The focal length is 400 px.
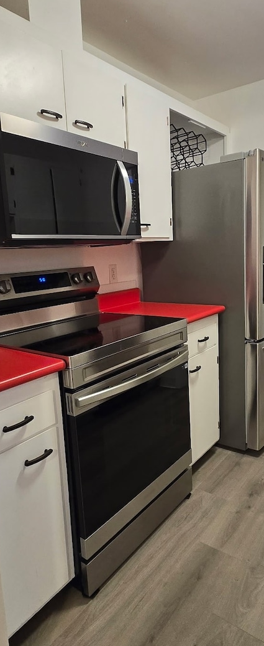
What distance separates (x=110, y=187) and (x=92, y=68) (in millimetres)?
522

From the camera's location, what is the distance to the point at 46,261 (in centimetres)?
195

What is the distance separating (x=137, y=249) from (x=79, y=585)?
6.15 feet

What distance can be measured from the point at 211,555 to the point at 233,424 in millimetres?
859

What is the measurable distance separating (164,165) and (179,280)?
26.4 inches

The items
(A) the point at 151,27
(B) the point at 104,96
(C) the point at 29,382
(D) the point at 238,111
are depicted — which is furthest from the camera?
(D) the point at 238,111

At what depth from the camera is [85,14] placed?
6.71ft

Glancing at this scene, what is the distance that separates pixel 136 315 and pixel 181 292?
0.53 meters

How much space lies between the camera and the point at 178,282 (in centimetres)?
245

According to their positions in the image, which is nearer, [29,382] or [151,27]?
[29,382]

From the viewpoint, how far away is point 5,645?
1016 millimetres

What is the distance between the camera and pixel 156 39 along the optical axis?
230cm

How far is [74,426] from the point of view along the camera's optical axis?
1.29 metres

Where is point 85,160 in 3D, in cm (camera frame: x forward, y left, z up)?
(162, 19, 66)

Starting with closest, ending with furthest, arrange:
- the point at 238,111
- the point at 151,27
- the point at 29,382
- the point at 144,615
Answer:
1. the point at 29,382
2. the point at 144,615
3. the point at 151,27
4. the point at 238,111

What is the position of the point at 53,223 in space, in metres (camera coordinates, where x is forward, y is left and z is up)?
(1.51, 0.30, 0.38)

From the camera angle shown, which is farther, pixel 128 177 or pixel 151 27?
pixel 151 27

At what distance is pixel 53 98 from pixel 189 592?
6.37 feet

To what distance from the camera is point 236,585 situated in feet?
4.88

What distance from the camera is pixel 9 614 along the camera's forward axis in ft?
3.90

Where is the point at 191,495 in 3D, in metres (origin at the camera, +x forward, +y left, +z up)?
(2.03, -0.30, -0.87)

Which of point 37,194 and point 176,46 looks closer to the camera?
point 37,194

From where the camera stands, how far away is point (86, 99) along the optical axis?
1712 millimetres
